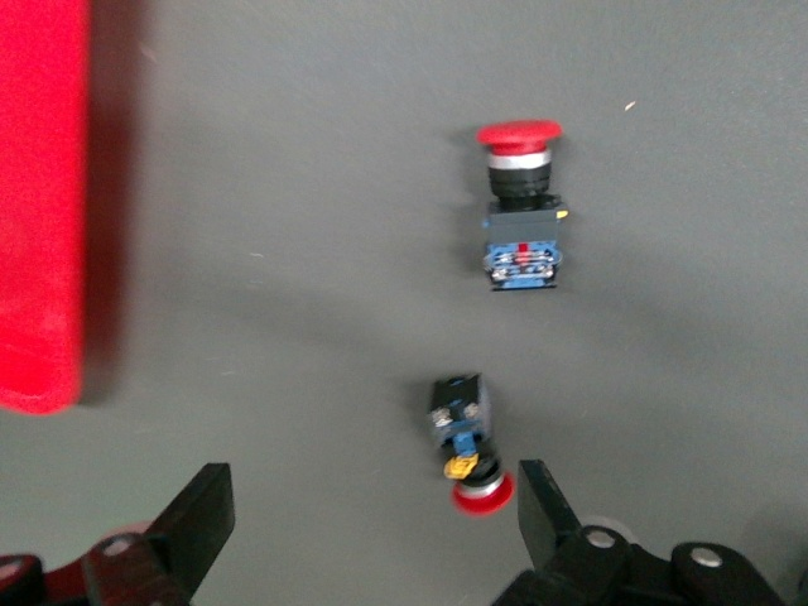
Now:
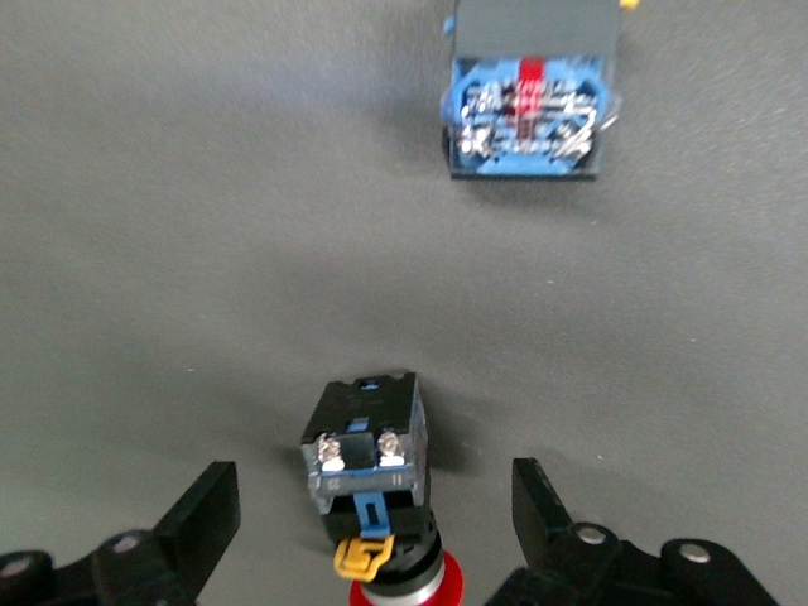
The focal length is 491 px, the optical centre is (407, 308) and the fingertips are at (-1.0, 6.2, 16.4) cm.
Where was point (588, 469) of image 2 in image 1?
[581, 418]
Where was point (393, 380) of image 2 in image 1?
[469, 378]
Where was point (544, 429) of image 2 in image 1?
[553, 399]
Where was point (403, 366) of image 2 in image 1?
[474, 369]
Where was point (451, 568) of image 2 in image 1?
[508, 474]
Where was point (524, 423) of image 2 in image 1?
[542, 396]
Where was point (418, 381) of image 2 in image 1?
[483, 377]
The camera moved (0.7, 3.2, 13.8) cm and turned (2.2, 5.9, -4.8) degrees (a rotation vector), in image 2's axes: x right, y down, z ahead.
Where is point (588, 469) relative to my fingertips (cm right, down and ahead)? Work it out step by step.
In image 1: (581, 418)
Lens distortion: small
Without the rotation = (581, 418) rotated by (-2.2, -5.9, 4.8) degrees = (517, 446)
Parallax in x = 517 - 588 = -71 px
Pixels from centre = 517 - 407 = 110 px
Depth = (focal length × move right - pixels from centre × move ahead) / parallax = (491 × 0.7 - 110 × 13.8) / (-71) = (343.7 - 1518) / (-71) = -1174.3 / (-71) = 16.5 cm
Right of the camera = (x - centre x) × depth / focal length = (588 - 407) × 16.5 / 491 = 6.1 cm
Down from the camera = (y - centre y) × depth / focal length = (469 - 308) × 16.5 / 491 = 5.4 cm
Offset = (right, down, depth) - fingertips = (6.1, 5.4, 16.5) - (-1.0, 6.2, 16.4) = (7.1, -0.8, 0.1) cm
Between the fingers? no
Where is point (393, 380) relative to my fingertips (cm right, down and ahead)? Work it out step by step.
In image 1: (469, 378)
Lens distortion: small
Without the rotation = (469, 378) rotated by (-2.2, -5.9, 4.8) degrees = (412, 400)
Parallax in y = 400 - 380 = 20 px
Pixels from centre = 400 - 308 = 92 px
Depth = (focal length × move down - pixels from centre × move ahead) / parallax = (491 × 3.2 - 92 × 13.8) / 20 = (1571.2 - 1269.6) / 20 = 301.6 / 20 = 15.1 cm
Right of the camera = (x - centre x) × depth / focal length = (393 - 407) × 15.1 / 491 = -0.4 cm
Down from the camera = (y - centre y) × depth / focal length = (380 - 308) × 15.1 / 491 = 2.2 cm
Offset = (right, down, depth) - fingertips = (-0.4, 2.2, 15.1) - (-1.0, 6.2, 16.4) = (0.6, -4.0, -1.3) cm
Between the fingers? no
